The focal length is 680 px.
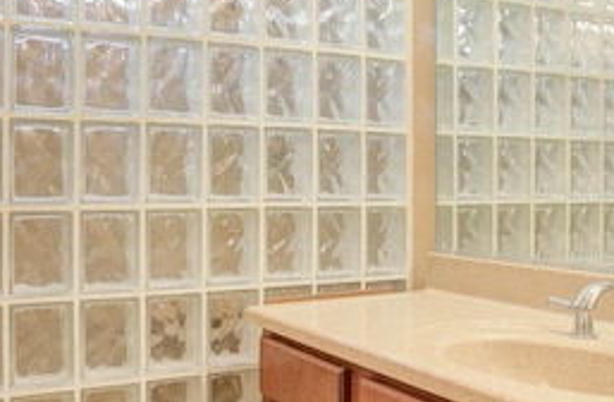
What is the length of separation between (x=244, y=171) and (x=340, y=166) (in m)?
0.28

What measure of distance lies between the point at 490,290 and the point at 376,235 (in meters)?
0.31

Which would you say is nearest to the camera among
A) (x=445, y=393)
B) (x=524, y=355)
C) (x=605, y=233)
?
(x=445, y=393)

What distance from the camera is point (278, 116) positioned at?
1.70 m

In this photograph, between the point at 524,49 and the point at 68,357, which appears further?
the point at 524,49

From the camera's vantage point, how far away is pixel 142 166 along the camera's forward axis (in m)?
1.50

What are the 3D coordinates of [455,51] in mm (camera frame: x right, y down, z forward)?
(372, -392, 1858)

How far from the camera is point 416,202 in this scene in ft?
6.28

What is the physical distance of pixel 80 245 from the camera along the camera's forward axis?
4.67 ft

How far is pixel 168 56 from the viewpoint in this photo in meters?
1.54

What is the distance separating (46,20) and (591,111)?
1259 mm

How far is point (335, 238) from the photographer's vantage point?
1.80 m

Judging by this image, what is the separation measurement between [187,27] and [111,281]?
2.01 ft

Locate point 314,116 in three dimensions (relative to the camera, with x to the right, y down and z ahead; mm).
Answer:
(7, -213, 1727)

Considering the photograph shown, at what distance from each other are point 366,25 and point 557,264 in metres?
0.75

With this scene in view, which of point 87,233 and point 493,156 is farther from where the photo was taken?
point 493,156

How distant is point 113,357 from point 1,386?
250 mm

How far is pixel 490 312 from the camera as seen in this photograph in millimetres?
1616

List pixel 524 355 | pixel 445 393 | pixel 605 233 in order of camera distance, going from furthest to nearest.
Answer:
1. pixel 605 233
2. pixel 524 355
3. pixel 445 393

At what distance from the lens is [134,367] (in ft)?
4.97

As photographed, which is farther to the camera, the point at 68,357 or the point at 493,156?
the point at 493,156

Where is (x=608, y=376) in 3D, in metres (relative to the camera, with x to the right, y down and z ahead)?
(0.51, 0.31, 1.28)

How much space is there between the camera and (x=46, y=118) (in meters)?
1.38
